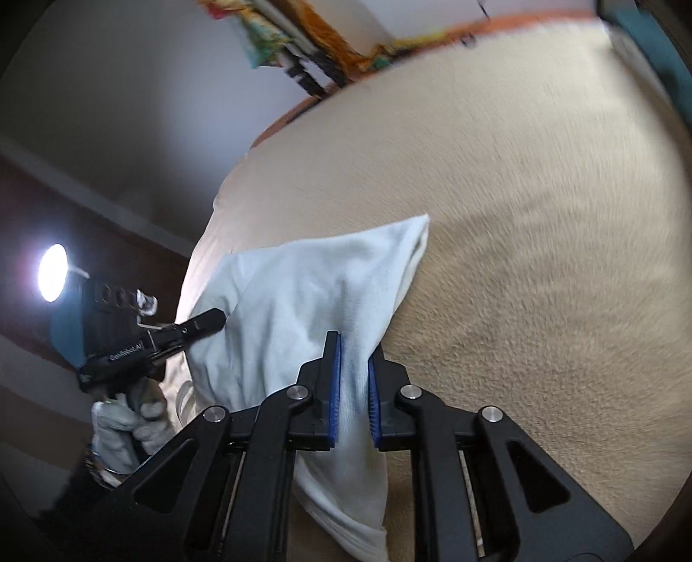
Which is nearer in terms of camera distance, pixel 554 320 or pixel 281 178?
pixel 554 320

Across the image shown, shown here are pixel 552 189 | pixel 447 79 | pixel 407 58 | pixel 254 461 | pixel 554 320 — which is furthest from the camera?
pixel 407 58

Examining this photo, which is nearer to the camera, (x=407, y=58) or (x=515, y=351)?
(x=515, y=351)

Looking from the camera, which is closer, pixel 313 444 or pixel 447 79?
pixel 313 444

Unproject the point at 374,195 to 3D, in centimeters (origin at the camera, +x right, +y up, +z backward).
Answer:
(2.5, 6.3, -20.8)

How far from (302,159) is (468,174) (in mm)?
230

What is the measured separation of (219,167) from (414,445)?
0.81 metres

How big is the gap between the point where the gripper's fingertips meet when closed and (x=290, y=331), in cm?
3.9

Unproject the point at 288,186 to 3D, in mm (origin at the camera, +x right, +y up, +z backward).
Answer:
(-68, 107, -311)

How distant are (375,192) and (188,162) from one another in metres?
0.75

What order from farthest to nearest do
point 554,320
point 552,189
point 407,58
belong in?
1. point 407,58
2. point 552,189
3. point 554,320

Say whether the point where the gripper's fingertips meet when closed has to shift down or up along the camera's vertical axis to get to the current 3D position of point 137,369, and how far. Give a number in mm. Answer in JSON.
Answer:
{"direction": "down", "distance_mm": 35}

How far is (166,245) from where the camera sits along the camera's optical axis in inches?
57.06

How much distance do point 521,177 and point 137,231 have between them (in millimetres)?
1757

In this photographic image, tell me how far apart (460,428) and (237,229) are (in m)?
0.37

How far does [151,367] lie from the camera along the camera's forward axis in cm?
15.2

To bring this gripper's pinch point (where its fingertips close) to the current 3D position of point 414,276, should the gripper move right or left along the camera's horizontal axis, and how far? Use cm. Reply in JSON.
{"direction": "right", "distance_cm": 4.1}

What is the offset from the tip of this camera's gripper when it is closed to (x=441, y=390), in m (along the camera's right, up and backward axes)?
(0.048, -0.023, 0.012)

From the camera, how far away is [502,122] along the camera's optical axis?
15.6cm

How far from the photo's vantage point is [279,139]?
41.1 centimetres

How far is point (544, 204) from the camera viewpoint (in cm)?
11.8

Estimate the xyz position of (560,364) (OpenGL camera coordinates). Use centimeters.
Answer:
(10.0, -4.2, -8.5)

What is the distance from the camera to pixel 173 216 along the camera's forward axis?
42.46 inches

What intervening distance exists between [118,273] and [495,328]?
1.82m

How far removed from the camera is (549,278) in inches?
4.07

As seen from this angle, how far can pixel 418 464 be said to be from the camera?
0.05m

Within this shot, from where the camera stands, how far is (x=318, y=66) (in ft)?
1.02
